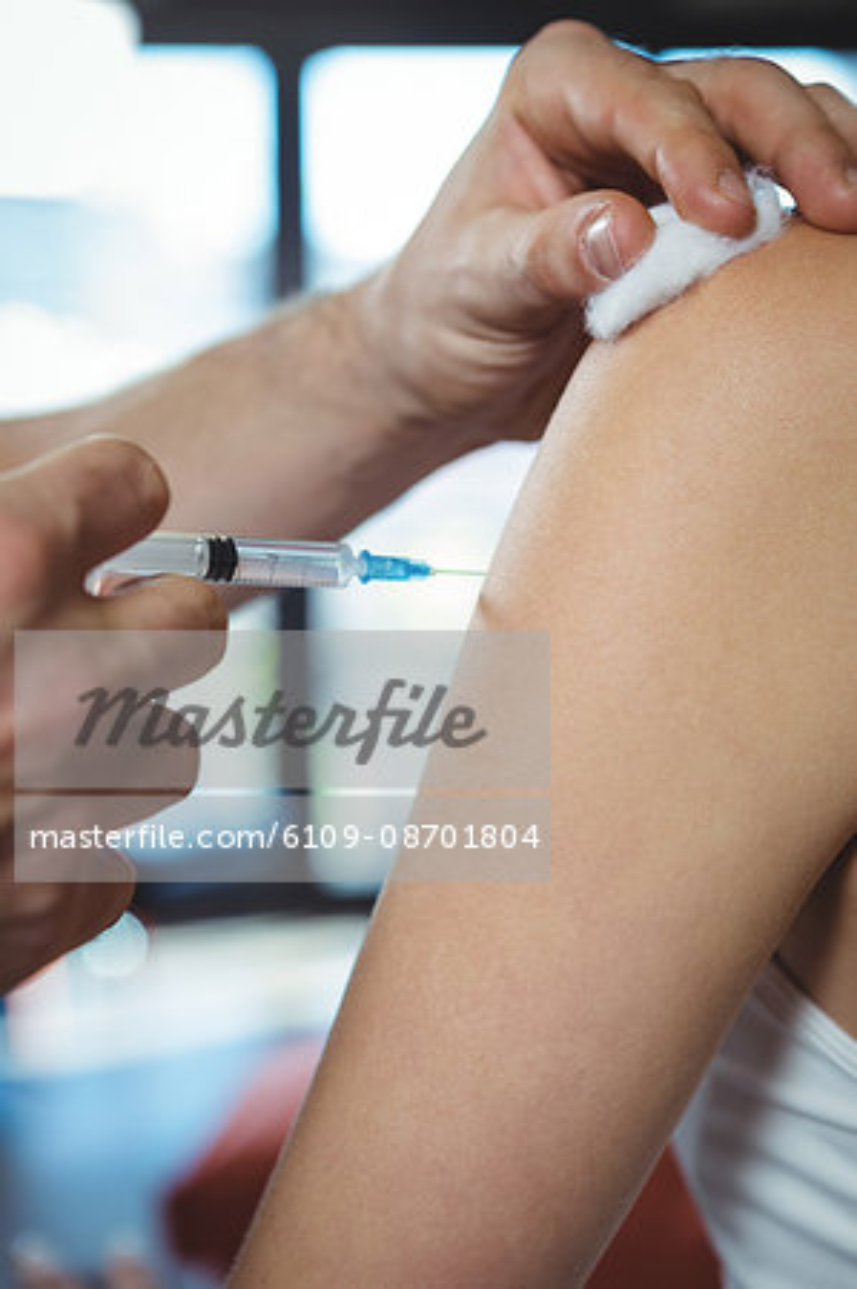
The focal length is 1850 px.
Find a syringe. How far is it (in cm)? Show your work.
Location: (259, 562)
Opposite edges: (98, 565), (480, 574)
Apparent span = sqrt((480 - 98)**2 + (574 - 565)**2) = 382 px
True span ~ 10.5 cm
Depth = focal length * true span / apparent span = 1850 * 10.5 / 382 = 50.9 cm
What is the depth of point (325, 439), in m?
0.62
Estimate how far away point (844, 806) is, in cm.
38.6
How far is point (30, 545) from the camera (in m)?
0.38
